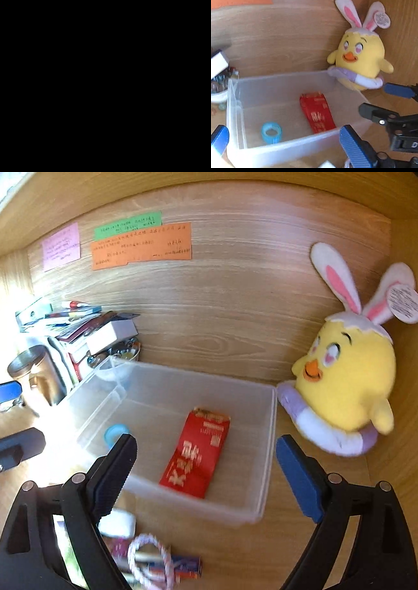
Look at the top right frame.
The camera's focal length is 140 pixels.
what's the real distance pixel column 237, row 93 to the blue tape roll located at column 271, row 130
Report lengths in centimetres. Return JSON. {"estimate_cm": 10.8}
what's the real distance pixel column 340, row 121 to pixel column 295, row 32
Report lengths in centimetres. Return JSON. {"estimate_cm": 25.5}
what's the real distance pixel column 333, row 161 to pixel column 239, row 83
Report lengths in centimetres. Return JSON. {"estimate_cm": 23.6}
